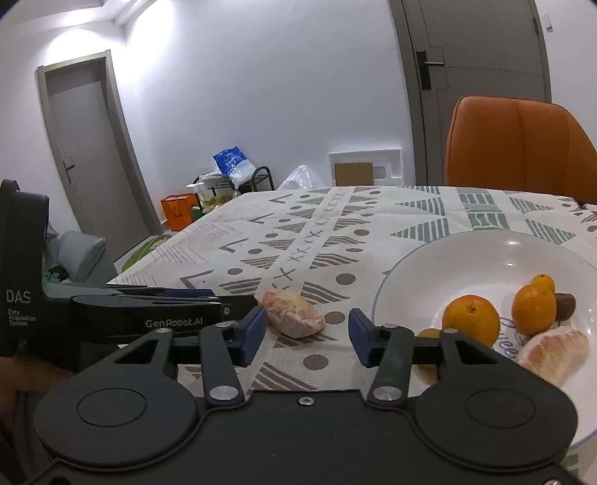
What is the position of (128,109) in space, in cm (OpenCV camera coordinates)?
(-170.9, -131.6, 203.1)

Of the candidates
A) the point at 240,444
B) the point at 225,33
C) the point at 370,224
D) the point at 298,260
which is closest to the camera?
the point at 240,444

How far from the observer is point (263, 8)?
1.307 m

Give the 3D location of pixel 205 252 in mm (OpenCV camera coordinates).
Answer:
(-147, 8, 389)

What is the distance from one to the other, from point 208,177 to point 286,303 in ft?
6.339

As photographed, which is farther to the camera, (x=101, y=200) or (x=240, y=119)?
(x=101, y=200)

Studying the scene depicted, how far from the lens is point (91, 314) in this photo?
0.347ft

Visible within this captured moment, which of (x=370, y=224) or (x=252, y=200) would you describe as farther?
(x=252, y=200)

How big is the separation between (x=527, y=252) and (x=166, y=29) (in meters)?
2.680

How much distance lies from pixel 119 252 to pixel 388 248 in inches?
109.30

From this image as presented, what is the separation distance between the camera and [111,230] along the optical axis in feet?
7.202

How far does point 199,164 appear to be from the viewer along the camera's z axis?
218.5 cm

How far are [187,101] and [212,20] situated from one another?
2.336 feet

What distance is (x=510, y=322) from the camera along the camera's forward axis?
0.553 ft

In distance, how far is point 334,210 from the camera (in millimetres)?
415

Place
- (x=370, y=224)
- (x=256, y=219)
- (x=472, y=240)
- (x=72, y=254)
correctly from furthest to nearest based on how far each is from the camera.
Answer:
(x=72, y=254) > (x=256, y=219) > (x=370, y=224) > (x=472, y=240)

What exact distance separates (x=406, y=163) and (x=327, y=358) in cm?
157.7

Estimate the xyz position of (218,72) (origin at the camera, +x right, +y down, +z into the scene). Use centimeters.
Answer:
(-65.0, -127.6, 168.6)

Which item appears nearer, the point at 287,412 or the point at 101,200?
the point at 287,412

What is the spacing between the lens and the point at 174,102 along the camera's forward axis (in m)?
1.947

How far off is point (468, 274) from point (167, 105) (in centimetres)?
256.6

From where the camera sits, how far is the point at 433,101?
1281 mm

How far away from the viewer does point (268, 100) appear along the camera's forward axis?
66.01 inches
